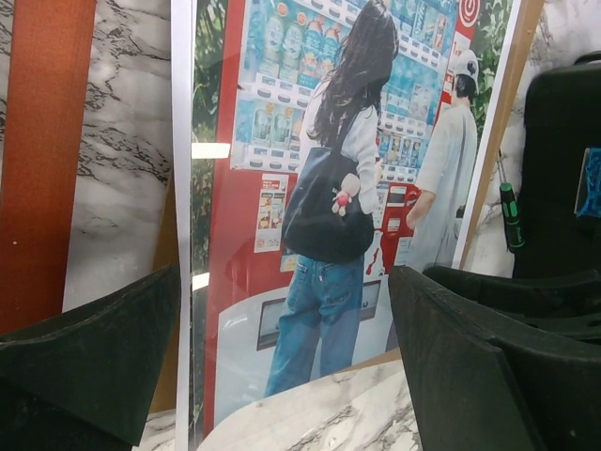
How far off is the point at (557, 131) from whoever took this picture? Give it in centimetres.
35.2 centimetres
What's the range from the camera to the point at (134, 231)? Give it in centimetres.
16.2 centimetres
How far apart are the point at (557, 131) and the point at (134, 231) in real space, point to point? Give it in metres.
0.385 metres
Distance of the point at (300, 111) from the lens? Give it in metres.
0.197 metres
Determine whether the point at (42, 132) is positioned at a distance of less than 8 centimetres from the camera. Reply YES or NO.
NO
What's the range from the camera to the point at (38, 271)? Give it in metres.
0.127 metres
